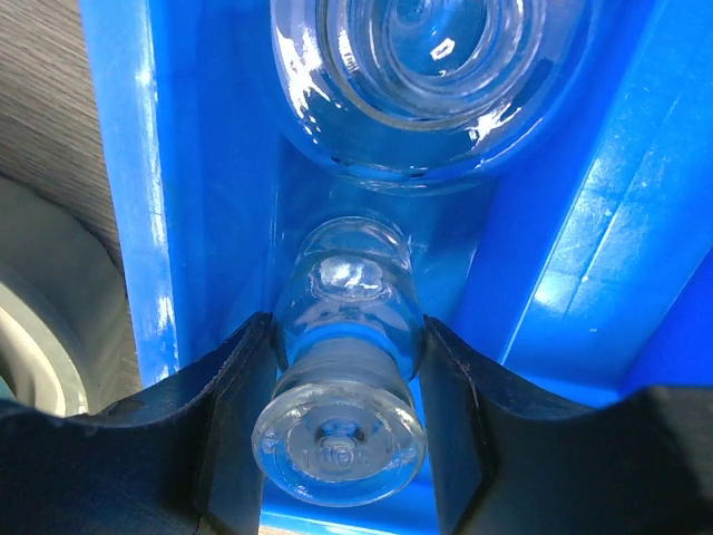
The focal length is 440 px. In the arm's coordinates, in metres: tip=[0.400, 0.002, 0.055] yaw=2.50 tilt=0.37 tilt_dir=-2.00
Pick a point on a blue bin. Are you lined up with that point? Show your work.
Blue bin: pixel (587, 294)
Going straight down, the gripper lands at: (347, 323)
Offset right in the picture ≈ 0.095 m
Offset up in the picture ≈ -0.007 m, ignoring height (the point only appears above the landing spot because of the viewpoint)
Picture right, in the arm's axes = (cos(yaw), sin(yaw)) = (cos(2.50), sin(2.50)) = (-0.801, 0.598)
Picture up, in the arm's axes = (-sin(yaw), cos(yaw)) = (-0.598, -0.801)
Move = offset right × picture right + offset up × picture up = 0.095 × (-0.801, 0.598) + (-0.007) × (-0.598, -0.801) = (-0.072, 0.062) m
Target = tip + move = (0.400, 0.002) + (-0.072, 0.062) = (0.328, 0.064) m
Length of the move = √((-0.072)² + 0.062²) = 0.095 m
Lined up (within 0.02 m)? 0.095 ≥ 0.02, so no
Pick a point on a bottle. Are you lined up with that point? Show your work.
Bottle: pixel (340, 437)
Going straight down, the gripper lands at: (347, 323)
Offset right in the picture ≈ 0.004 m
Offset up in the picture ≈ 0.012 m, ignoring height (the point only appears below the landing spot because of the viewpoint)
Picture right, in the arm's axes = (cos(yaw), sin(yaw)) = (cos(2.50), sin(2.50)) = (-0.801, 0.598)
Picture up, in the arm's axes = (-sin(yaw), cos(yaw)) = (-0.598, -0.801)
Move = offset right × picture right + offset up × picture up = 0.004 × (-0.801, 0.598) + 0.012 × (-0.598, -0.801) = (-0.010, -0.007) m
Target = tip + move = (0.400, 0.002) + (-0.010, -0.007) = (0.390, -0.005) m
Length of the move = √((-0.010)² + (-0.007)²) = 0.012 m
Lined up (within 0.02 m)? 0.012 < 0.02, so yes
